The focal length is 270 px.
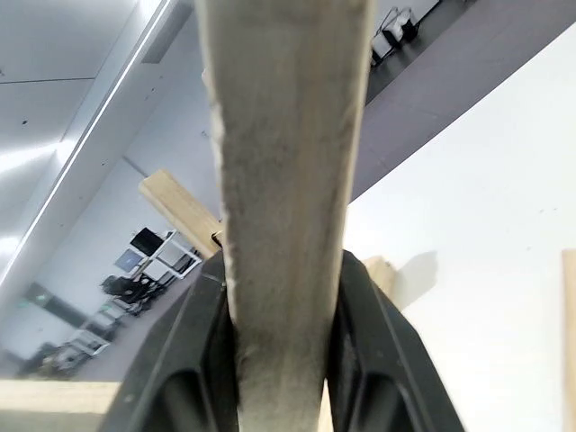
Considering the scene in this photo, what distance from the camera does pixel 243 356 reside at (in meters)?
0.06

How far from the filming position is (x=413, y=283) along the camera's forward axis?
0.23 m

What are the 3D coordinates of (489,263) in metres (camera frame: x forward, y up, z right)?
(0.197, -0.023, 0.146)

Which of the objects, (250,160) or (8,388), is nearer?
(250,160)

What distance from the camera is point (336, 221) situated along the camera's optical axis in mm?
56

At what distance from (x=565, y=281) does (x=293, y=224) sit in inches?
7.21

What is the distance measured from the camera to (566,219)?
0.18 m

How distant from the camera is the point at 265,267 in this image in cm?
5.7

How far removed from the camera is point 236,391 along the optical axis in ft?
0.22

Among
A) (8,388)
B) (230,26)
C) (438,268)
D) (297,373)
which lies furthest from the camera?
(438,268)

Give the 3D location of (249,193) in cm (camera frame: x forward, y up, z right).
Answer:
(5.3, 0.7, -0.7)

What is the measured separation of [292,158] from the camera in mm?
52

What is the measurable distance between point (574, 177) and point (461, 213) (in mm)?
77

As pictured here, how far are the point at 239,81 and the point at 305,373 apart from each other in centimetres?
6.6

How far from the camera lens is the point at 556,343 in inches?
5.39

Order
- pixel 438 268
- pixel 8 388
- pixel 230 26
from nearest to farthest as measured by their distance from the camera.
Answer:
pixel 230 26 < pixel 8 388 < pixel 438 268

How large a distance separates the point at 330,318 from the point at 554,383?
145 millimetres

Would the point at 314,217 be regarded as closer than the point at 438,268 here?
Yes

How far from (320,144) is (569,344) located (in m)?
0.17

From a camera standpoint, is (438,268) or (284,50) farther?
(438,268)

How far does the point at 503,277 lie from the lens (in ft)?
0.60

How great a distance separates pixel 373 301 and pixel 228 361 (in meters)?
0.04

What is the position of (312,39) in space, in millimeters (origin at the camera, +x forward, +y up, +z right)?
(46, 32, 4)
